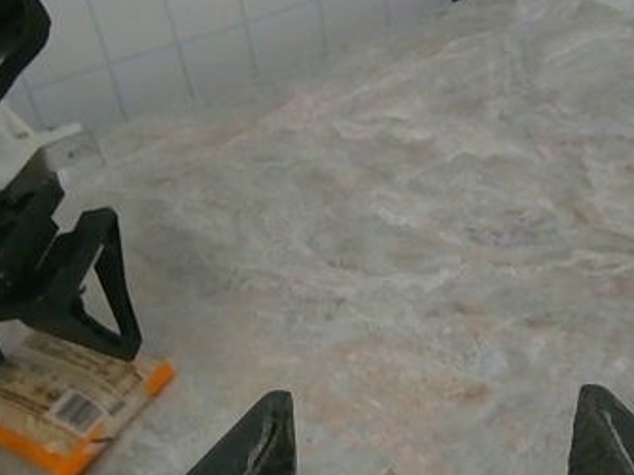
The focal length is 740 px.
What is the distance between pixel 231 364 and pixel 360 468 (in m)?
0.100

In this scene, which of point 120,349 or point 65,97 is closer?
point 120,349

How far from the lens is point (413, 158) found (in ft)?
1.826

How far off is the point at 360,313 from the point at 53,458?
17.2 cm

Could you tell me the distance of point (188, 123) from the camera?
64.0 cm

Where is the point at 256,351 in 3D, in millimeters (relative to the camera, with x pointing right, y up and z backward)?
(-32, -63, -433)

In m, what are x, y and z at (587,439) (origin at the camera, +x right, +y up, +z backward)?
(0.032, -0.024, -0.085)

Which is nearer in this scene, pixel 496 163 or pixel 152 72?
pixel 496 163

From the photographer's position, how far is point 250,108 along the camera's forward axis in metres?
0.647

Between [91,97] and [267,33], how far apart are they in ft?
0.596

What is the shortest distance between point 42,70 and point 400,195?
34.6 centimetres

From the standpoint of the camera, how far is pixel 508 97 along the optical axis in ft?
1.984

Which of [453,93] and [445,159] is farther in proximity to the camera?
[453,93]

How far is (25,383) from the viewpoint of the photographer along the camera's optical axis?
1.349 feet

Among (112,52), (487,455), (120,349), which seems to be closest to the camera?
(487,455)

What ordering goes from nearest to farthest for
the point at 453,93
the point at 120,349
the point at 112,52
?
the point at 120,349
the point at 453,93
the point at 112,52

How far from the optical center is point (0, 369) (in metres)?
0.421

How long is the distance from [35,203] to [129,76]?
37.4cm

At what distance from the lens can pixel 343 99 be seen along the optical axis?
63.8 cm

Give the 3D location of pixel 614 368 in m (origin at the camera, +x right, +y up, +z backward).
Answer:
(0.157, -0.069, -0.382)

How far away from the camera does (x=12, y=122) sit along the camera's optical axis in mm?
434

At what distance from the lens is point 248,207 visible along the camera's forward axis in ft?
1.762

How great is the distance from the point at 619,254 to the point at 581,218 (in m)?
0.040
